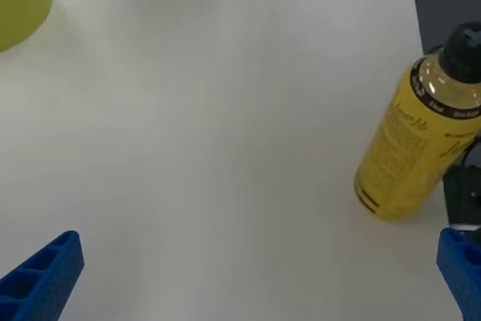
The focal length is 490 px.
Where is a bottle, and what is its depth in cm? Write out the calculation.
Location: (433, 112)
Edges: (396, 93), (465, 147)
Apparent span = √((465 - 396)² + (147 - 93)²) = 88 px
Real span ≈ 5.9 cm
Depth = focal length · real span / apparent span = 490 · 5.9 / 88 = 32.9 cm
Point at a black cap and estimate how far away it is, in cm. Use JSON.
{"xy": [469, 51], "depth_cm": 28.2}
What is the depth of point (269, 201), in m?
0.439
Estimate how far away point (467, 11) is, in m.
1.667
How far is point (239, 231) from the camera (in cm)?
42.2
